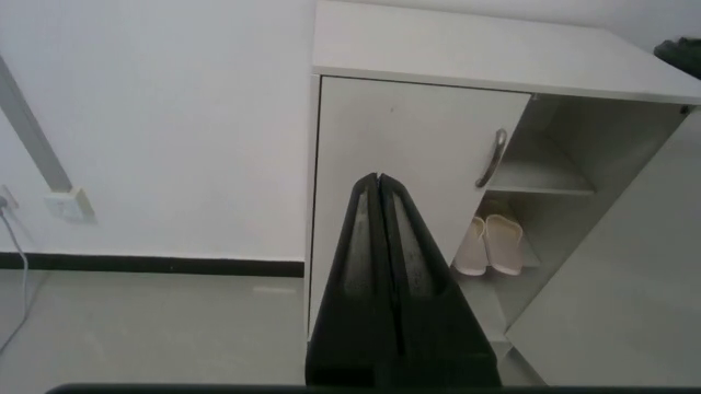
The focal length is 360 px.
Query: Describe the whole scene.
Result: A white cabinet stands against a white wall with a dark baseboard and a pale, shiny floor. One side of the cabinet is open, showing shelves with a pair of light-coloured shoes, and a dark object rests on top at the right. A wall outlet with a cable is at the left, and black gripper fingers are in the foreground.
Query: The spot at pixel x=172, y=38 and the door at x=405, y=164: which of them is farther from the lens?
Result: spot at pixel x=172, y=38
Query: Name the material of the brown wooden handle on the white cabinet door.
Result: The handle isn't brown wood; it looks like silvery metal.
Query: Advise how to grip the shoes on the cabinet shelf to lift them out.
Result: Pinch them gently by their upper edges.
